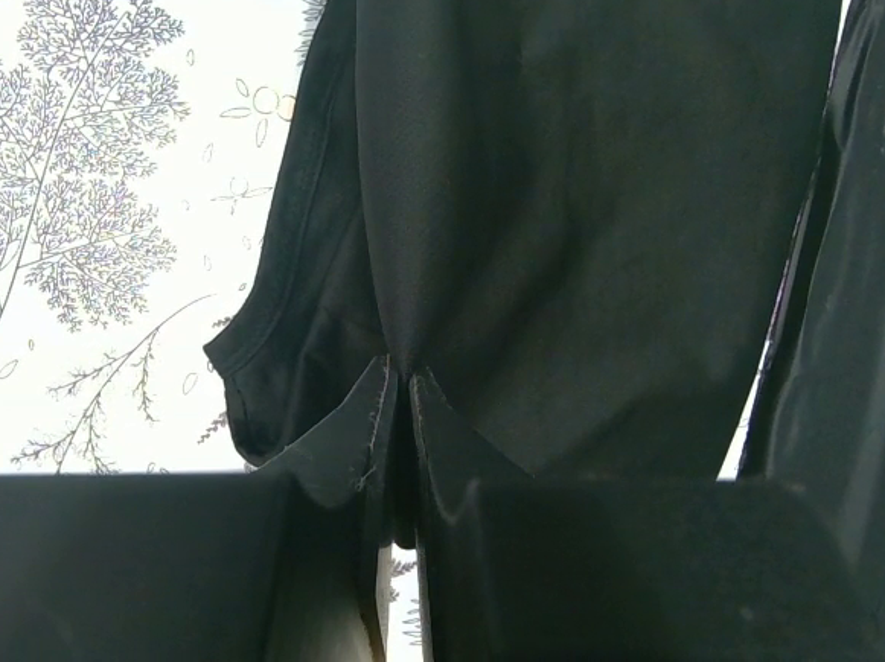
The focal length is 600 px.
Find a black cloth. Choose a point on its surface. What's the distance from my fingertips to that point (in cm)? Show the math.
Where the fingertips would meet: at (399, 374), depth ≈ 14.9 cm
Black cloth: at (550, 151), depth ≈ 21.5 cm
Ahead = object depth − fingertip depth = 21.5 − 14.9 = 6.6 cm
Right of the fingertips ≈ 5.4 cm
Down from the fingertips ≈ -7.2 cm
Total distance = √(ahead² + right² + down²) = √(6.6² + 5.4² + (-7.2)²) = 11.2 cm
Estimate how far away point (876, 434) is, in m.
0.283
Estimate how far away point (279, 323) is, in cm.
21.2
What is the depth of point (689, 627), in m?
0.028
